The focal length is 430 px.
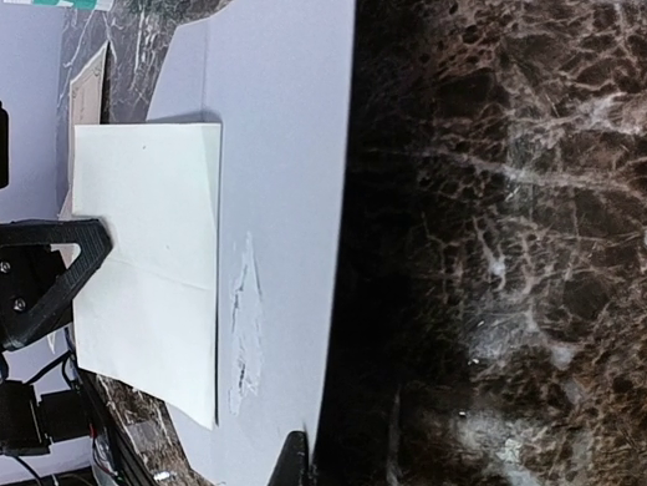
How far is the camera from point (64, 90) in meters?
0.458

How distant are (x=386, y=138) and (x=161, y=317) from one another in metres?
0.132

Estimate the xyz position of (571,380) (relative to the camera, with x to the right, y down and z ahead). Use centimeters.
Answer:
(4.5, 2.5, 6.6)

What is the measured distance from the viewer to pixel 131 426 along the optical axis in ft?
1.036

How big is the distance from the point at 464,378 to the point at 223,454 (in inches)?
2.09

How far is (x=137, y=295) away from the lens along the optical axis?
18.1 centimetres

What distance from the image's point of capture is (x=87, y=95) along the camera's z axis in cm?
32.9

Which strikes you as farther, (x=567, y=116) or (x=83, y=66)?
(x=83, y=66)

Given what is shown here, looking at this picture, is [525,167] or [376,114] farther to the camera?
[376,114]

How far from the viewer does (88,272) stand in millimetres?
183

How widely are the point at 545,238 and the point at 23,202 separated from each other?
67.7 centimetres

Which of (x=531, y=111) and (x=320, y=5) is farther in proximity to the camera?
(x=320, y=5)

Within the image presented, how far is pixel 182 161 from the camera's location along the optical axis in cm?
15.6

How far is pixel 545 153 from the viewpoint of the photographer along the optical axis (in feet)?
0.220

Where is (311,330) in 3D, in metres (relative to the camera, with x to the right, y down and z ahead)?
(-0.003, 0.021, 0.102)

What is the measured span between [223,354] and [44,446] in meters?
0.401

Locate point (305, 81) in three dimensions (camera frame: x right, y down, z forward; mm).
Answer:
(-4, -39, 98)

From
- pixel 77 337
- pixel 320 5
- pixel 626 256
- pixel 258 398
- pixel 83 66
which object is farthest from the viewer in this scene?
pixel 83 66

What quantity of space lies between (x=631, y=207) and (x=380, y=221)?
0.181ft

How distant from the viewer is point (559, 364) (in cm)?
6.8

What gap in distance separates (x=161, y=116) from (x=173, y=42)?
0.035m

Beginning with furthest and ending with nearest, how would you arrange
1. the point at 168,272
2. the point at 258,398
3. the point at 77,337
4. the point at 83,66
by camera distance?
the point at 83,66 > the point at 77,337 > the point at 168,272 > the point at 258,398

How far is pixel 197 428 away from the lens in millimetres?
188
